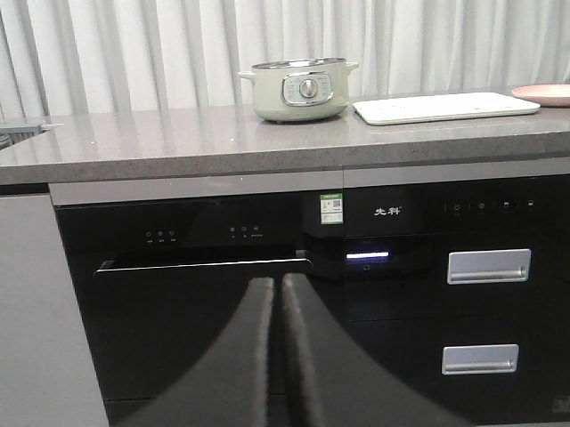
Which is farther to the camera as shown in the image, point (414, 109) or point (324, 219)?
point (414, 109)

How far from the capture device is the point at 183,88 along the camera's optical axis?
144.9 cm

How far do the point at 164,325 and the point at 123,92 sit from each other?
2.798 ft

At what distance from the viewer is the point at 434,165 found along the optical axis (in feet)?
2.77

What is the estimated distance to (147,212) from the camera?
35.42 inches

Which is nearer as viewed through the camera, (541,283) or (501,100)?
(541,283)

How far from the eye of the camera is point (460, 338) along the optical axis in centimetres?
98.4

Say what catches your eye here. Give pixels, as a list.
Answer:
- tray [445, 107]

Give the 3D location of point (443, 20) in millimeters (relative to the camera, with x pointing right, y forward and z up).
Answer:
(514, 1348, 528)

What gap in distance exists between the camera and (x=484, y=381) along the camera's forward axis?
1.02m

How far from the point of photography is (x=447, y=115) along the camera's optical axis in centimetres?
96.1

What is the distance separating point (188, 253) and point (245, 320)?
0.86 meters

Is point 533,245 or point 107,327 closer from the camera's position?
point 533,245

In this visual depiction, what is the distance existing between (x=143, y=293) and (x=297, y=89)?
0.56 meters

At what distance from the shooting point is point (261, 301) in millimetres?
100

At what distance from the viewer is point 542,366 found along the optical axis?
100.2cm

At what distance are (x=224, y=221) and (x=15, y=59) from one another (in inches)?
40.11

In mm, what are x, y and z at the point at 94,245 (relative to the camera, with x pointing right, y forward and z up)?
(-374, 923, -108)
